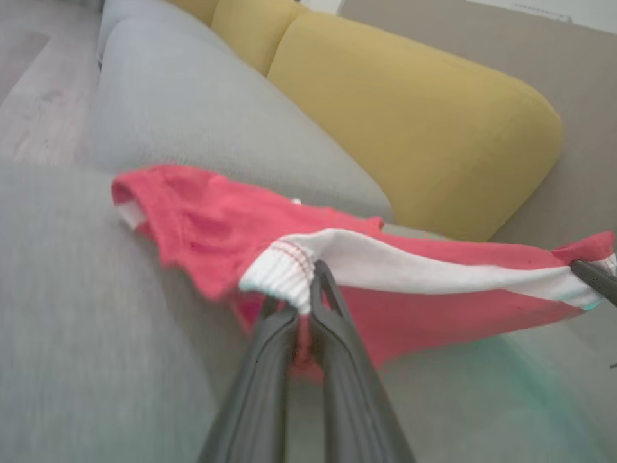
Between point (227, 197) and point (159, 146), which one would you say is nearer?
point (227, 197)

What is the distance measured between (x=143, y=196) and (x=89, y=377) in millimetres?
104

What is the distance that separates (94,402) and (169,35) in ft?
3.738

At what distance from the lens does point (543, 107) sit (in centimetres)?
66.8

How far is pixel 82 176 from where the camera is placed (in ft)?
0.744

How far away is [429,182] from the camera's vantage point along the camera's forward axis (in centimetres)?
71.8

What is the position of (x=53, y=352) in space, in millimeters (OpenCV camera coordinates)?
(-103, 49, 119)

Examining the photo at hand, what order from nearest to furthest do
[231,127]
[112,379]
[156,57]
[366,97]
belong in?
[112,379]
[231,127]
[156,57]
[366,97]

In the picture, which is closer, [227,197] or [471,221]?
[227,197]

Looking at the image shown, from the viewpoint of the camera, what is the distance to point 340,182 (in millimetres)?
618

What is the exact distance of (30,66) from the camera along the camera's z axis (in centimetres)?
119.7

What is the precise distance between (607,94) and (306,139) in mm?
705

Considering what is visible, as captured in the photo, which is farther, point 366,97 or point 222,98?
point 366,97

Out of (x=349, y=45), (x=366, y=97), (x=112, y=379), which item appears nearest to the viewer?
(x=112, y=379)

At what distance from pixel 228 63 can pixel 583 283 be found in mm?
1114

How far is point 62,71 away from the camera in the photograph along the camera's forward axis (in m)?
1.299

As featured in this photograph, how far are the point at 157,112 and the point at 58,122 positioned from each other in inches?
29.87

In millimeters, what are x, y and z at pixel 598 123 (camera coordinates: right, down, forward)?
(674, -253, 726)

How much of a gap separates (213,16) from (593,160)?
245.3cm

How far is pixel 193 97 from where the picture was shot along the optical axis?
22.63 inches

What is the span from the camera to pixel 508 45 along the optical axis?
36.38 inches

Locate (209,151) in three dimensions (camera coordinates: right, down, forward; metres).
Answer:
(-0.146, -0.117, 0.463)

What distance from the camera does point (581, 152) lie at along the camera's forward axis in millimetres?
743
